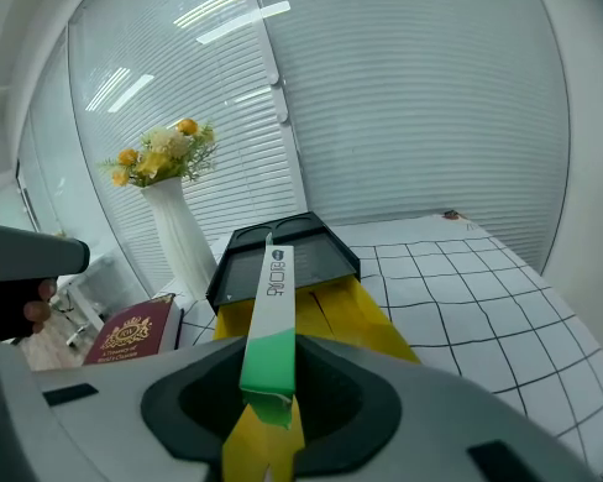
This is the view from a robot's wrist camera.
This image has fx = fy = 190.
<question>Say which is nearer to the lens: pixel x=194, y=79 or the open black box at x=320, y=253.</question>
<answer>open black box at x=320, y=253</answer>
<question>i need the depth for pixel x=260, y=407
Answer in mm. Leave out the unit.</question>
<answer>80</answer>
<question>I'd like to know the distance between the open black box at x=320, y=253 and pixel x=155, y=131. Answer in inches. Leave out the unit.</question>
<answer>14.0</answer>
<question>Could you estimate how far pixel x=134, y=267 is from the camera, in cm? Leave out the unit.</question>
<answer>88.8</answer>
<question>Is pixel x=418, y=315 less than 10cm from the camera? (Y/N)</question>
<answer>N</answer>
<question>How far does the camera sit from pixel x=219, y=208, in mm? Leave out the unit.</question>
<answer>626</answer>
